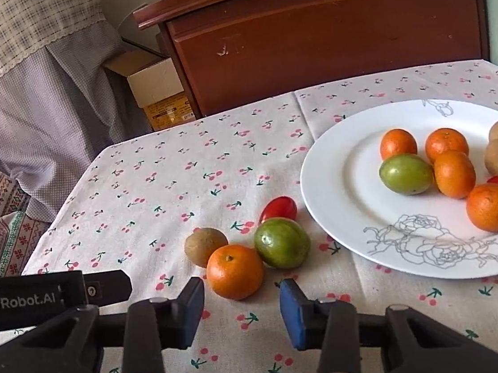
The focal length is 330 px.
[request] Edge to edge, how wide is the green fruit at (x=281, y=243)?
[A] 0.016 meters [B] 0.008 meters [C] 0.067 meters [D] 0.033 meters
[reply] [D] 0.033 meters
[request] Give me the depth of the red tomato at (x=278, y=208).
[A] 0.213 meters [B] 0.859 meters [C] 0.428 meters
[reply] [A] 0.213 meters
